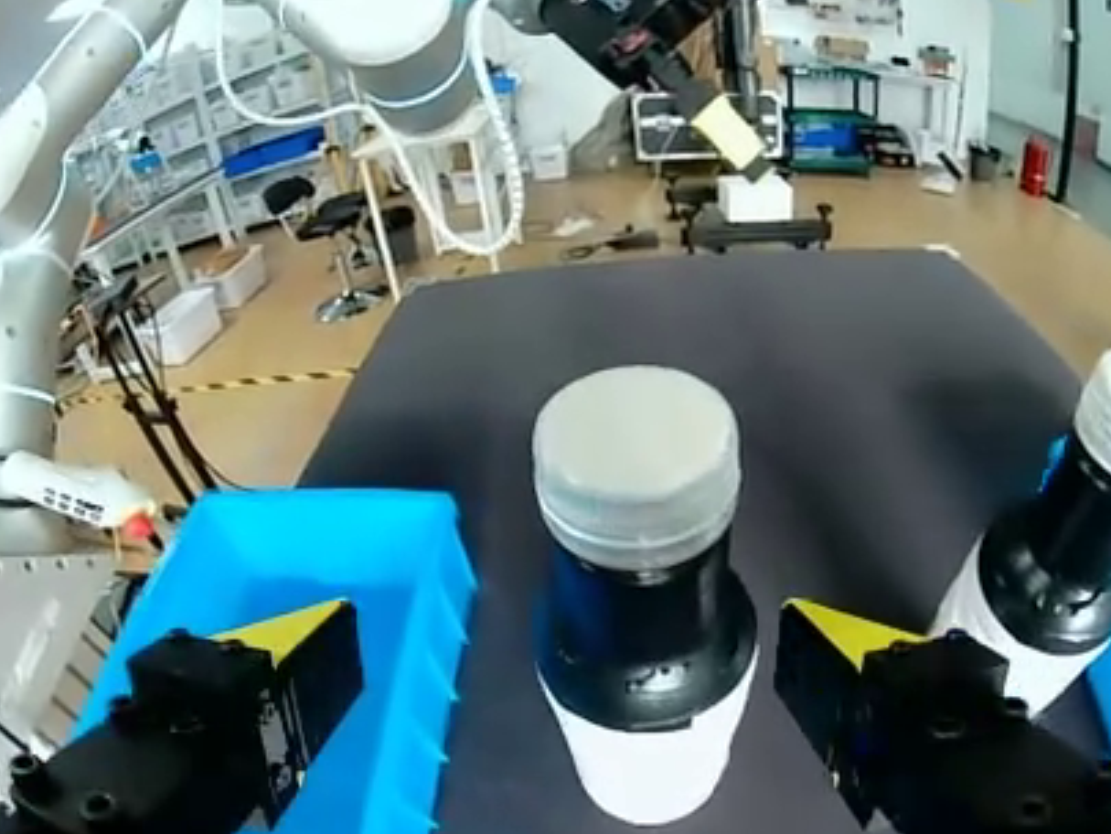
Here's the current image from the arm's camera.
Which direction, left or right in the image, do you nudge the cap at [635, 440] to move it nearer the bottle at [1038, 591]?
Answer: right
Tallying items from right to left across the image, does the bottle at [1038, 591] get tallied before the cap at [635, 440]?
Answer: yes
